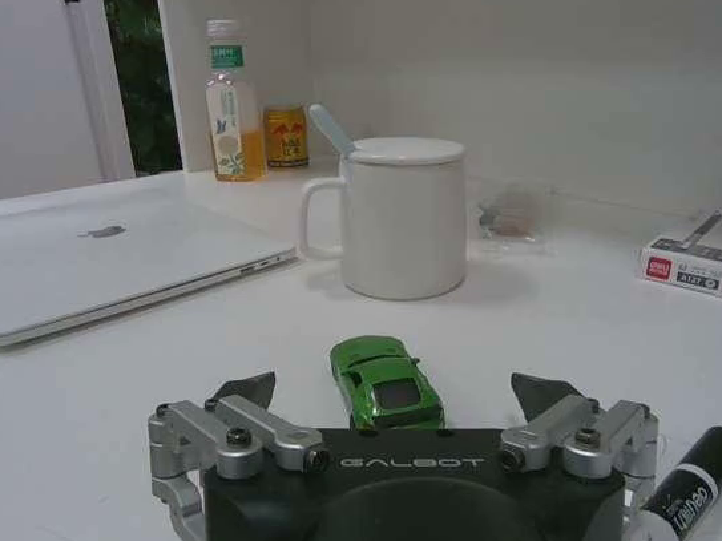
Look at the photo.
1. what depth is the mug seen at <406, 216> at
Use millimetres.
328 mm.
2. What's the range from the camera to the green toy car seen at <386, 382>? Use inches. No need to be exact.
9 in.
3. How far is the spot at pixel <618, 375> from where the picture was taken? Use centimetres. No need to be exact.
26 cm.
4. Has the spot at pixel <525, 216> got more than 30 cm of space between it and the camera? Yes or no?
Yes.
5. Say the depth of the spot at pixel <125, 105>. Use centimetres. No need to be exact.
231 cm.
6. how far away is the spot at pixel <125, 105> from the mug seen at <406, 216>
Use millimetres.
2359 mm.
